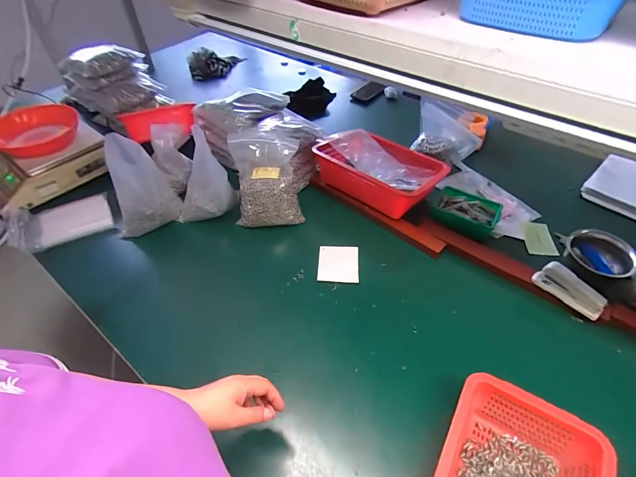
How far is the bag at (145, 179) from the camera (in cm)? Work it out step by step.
Edge pixels: (113, 132), (136, 237)
True size ≈ 26.3 cm
Size in pixels = √((136 - 113)² + (237 - 132)²) = 107 px
Focal length ≈ 350 px
Depth = focal length × true size / size in pixels = 350 × 26.3 / 107 = 86.0 cm
